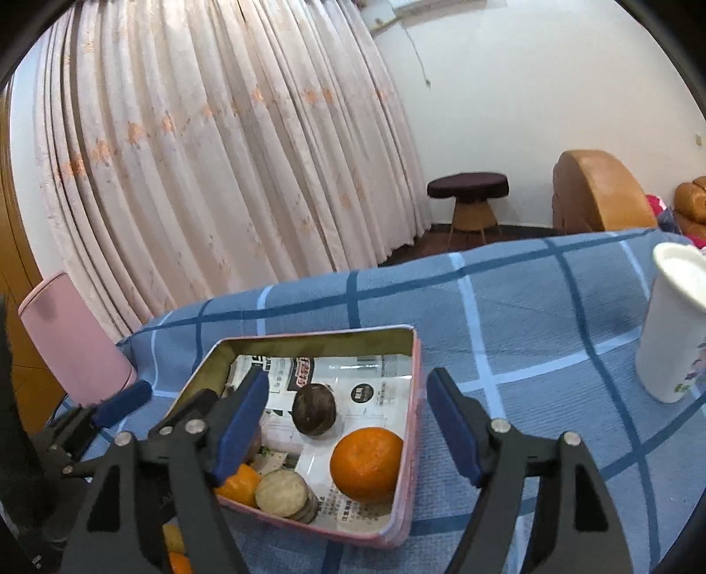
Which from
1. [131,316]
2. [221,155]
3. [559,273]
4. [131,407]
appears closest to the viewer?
[131,407]

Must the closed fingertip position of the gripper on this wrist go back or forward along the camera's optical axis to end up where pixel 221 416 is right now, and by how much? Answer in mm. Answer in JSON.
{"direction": "back", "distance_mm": 51}

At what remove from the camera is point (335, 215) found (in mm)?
1511

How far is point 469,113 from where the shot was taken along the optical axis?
5.381 feet

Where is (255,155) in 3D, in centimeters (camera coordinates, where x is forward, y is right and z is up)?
(111.6, -43.2, 70.9)

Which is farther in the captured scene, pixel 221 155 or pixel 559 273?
pixel 221 155

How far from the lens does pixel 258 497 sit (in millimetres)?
125

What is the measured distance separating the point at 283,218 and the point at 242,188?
274 millimetres

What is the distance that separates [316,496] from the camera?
144 millimetres

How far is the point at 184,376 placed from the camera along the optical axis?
0.298 m

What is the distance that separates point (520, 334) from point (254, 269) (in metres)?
1.183

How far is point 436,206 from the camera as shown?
2318mm

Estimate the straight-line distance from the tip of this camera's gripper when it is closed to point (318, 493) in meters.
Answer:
0.096

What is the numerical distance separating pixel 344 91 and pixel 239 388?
79.70 inches

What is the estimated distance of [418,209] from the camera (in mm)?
2234

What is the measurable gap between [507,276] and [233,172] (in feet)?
3.805

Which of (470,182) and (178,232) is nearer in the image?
(178,232)

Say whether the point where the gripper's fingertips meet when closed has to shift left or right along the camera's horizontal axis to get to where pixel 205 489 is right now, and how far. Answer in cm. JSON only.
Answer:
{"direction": "left", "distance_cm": 3.5}

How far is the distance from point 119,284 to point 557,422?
1153 millimetres

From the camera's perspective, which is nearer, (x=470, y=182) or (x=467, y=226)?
(x=470, y=182)

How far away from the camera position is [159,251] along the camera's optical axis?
867 mm

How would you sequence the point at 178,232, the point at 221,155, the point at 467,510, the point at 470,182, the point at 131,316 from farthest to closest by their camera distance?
1. the point at 470,182
2. the point at 221,155
3. the point at 178,232
4. the point at 131,316
5. the point at 467,510

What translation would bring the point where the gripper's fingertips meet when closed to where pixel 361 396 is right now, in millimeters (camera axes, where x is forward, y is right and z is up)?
(81, 13, -40)

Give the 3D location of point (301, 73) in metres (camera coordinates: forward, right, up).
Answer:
(1.151, -0.257, 1.344)

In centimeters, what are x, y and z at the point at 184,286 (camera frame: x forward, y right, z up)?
(96.9, -65.5, 6.3)

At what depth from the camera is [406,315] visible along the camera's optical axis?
0.235 meters

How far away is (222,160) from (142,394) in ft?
3.702
